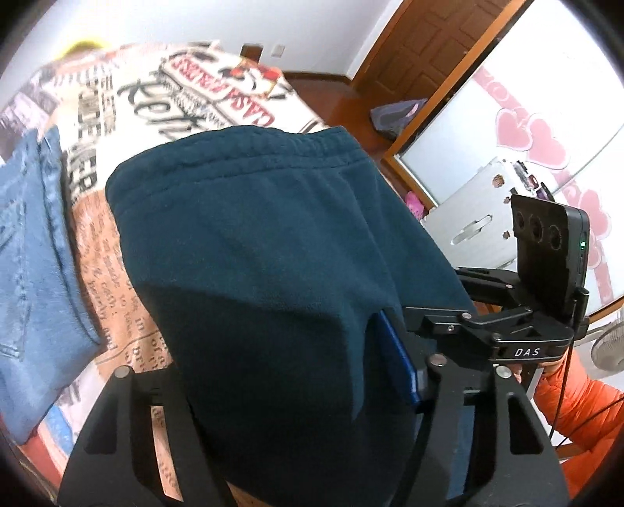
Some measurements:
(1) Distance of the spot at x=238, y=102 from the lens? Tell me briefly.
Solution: The distance from the camera to the spot at x=238, y=102 is 298 millimeters.
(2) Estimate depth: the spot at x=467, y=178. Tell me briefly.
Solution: The spot at x=467, y=178 lies at roughly 996 millimeters from the camera.
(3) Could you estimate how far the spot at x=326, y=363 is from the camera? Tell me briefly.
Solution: Seen from the camera, the spot at x=326, y=363 lies at a depth of 81 millimeters.
